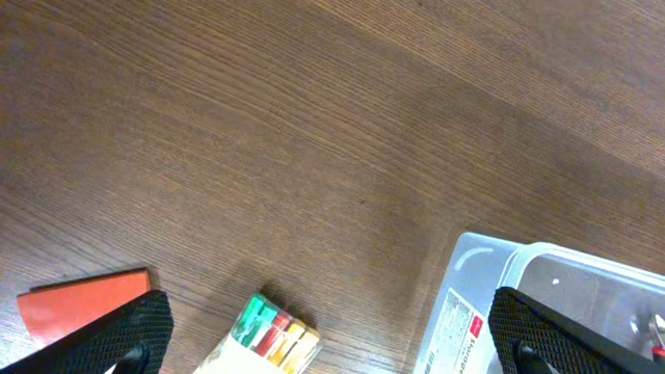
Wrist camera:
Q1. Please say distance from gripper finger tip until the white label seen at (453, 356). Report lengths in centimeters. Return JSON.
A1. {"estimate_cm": 18.0}

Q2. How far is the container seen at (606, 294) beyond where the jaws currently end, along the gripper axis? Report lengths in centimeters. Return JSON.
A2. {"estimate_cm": 16.8}

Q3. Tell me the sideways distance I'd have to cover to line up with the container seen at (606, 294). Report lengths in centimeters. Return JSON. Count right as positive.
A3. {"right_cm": 25.8}

